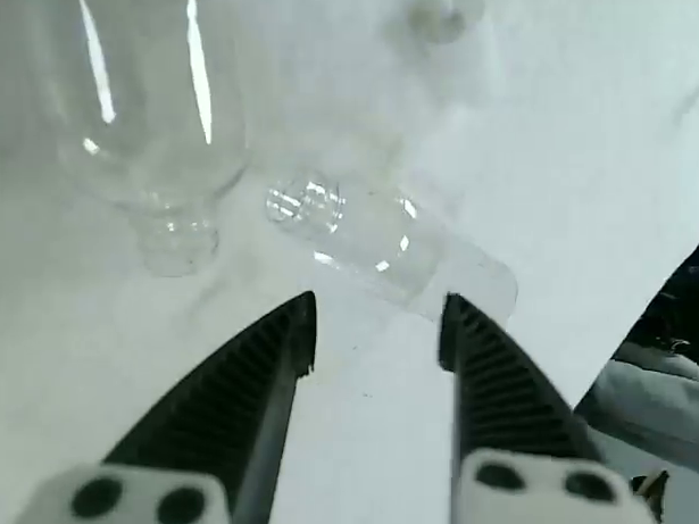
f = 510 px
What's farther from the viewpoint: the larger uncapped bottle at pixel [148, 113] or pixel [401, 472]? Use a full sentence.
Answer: Of the larger uncapped bottle at pixel [148, 113] and pixel [401, 472], the one sitting further away is pixel [401, 472].
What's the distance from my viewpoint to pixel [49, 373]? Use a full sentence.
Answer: The z-distance from the camera to pixel [49, 373] is 140 mm.
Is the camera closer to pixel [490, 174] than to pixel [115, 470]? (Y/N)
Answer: N
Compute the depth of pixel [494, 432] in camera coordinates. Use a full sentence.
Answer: The distance between the lens and pixel [494, 432] is 90 mm.
